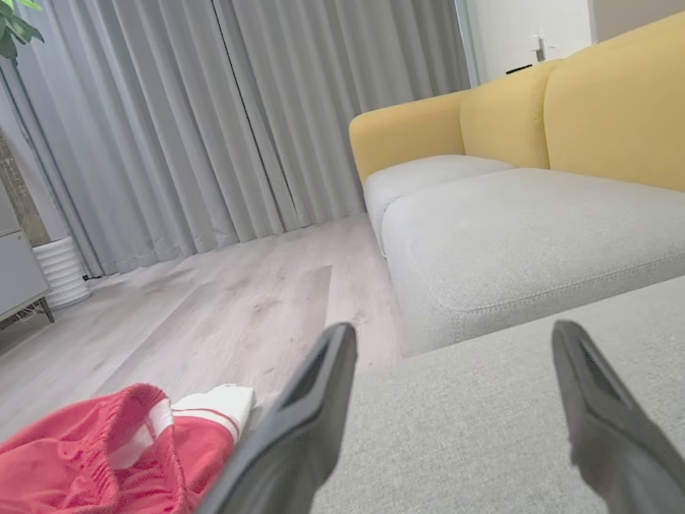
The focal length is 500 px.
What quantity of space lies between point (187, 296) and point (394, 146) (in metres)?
1.34

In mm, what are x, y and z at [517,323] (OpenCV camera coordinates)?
(223, 84, 608)

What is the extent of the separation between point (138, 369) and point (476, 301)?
1.45 metres

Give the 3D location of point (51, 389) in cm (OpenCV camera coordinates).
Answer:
(-95.4, 44.6, 183.5)

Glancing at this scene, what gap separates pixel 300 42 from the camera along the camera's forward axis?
11.631 feet

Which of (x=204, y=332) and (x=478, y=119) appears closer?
(x=204, y=332)

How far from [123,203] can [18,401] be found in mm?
2172

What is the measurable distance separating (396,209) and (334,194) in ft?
7.53

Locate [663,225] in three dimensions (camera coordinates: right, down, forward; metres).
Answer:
(0.465, -0.051, 0.655)

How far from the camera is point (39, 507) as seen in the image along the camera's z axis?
9.51 inches

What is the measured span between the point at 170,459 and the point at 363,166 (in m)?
2.73

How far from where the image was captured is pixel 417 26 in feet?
11.51

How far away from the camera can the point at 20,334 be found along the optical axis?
276.4 cm

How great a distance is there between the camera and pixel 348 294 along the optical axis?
1.94m

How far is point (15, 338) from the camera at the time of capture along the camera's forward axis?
271.1 cm

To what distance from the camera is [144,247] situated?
12.553 feet

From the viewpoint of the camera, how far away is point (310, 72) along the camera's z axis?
140.98 inches

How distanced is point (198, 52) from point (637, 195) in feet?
10.88

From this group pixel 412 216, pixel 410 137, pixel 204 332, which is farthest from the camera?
pixel 410 137

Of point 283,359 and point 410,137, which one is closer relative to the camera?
point 283,359

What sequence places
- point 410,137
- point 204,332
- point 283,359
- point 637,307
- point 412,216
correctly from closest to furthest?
point 637,307 < point 412,216 < point 283,359 < point 204,332 < point 410,137

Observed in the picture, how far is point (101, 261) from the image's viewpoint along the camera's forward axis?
12.631 feet
